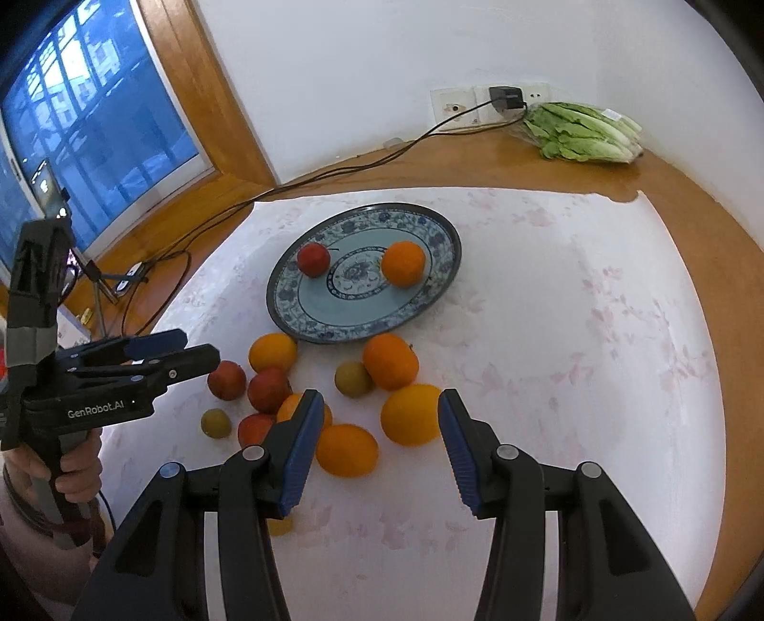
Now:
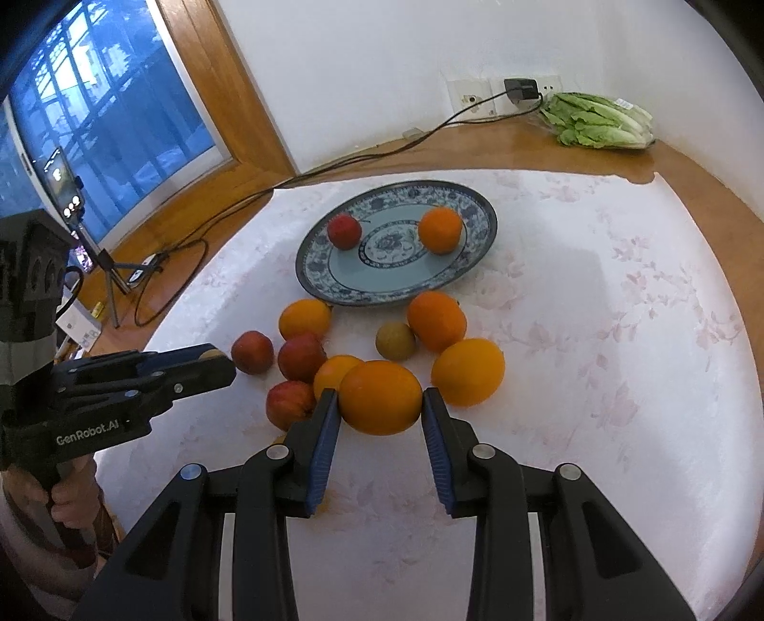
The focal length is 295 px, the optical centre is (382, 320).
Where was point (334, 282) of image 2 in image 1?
[302, 313]
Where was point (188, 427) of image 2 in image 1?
[172, 446]
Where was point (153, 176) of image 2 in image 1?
[139, 181]
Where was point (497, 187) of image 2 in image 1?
[470, 210]
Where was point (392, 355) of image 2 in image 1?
[349, 392]
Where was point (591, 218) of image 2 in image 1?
[564, 245]
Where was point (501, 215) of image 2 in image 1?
[469, 243]
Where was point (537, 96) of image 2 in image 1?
[522, 105]
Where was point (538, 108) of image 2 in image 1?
[522, 118]
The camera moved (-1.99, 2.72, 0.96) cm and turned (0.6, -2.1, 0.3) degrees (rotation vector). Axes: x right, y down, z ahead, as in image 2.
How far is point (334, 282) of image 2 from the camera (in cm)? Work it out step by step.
In image 1: (302, 313)
Lens distortion: small
Corrected for the turn = (302, 313) rotated by (-0.6, 2.1, -0.3) degrees = (313, 317)
Disparity in y = 317 - 282 = 35 px
Pixels from centre = 317 - 320 = -3 px
Depth = (focal length * move down - pixels from centre * move ahead) / disparity = (295 * 2.72 - (-3) * 0.96) / 35 = (802.4 - (-2.88)) / 35 = 805.28 / 35 = 23.0 cm
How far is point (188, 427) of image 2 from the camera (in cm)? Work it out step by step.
In image 1: (172, 446)
Lens distortion: too large to triangulate
Depth: about 19.1 cm
